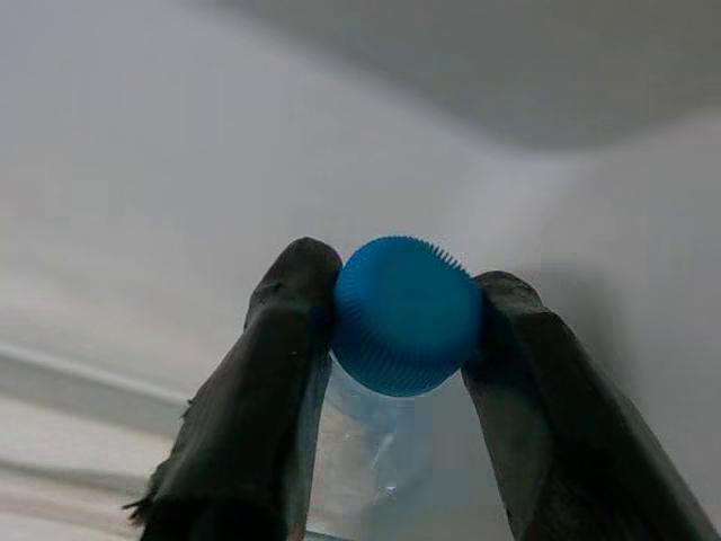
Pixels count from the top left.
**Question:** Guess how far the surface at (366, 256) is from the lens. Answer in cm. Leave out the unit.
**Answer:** 8.7

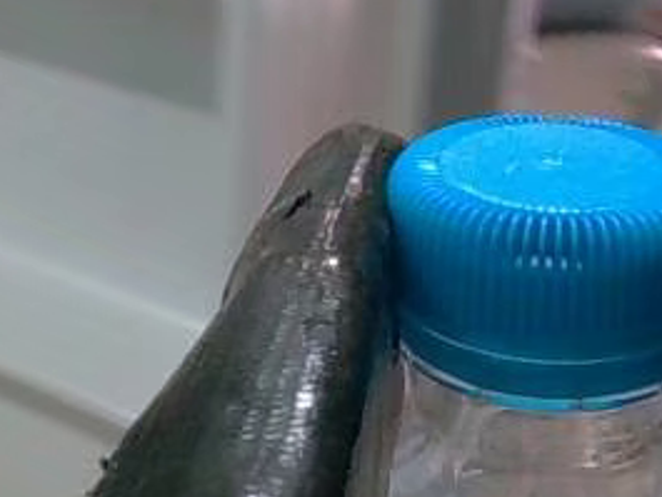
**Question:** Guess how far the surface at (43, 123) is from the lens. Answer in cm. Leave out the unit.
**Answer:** 49.6

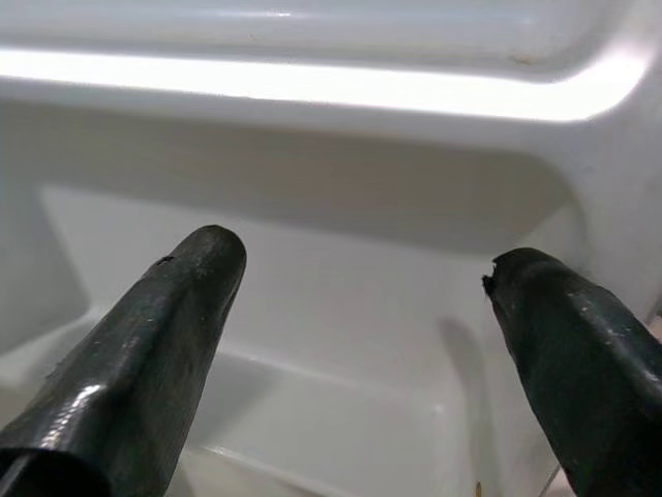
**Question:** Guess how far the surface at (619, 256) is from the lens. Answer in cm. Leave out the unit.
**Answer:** 9.0

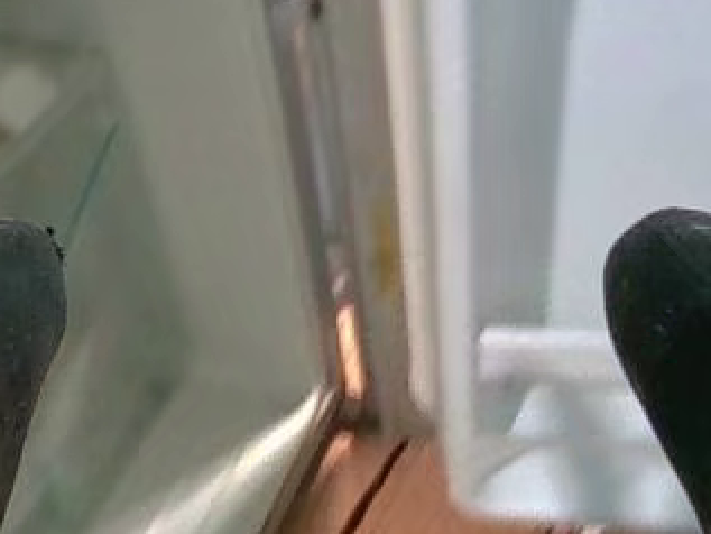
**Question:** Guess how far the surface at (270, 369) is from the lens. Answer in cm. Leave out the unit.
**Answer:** 53.2

